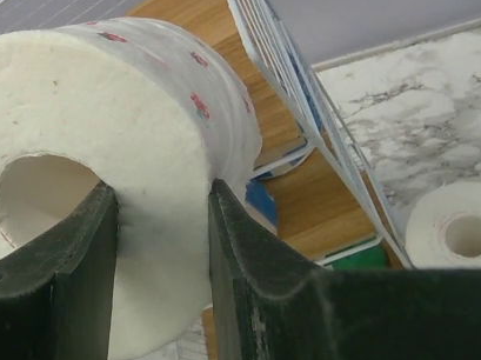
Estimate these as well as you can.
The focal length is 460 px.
(1) left or right for the white roll at <467, 222>
Answer in JSON.
Solution: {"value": "right"}
(2) Give the along-axis distance from the fingertip plane to the white roll at <467, 222>. Measure in cm. Round it. Answer in JSON.
Solution: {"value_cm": 13}
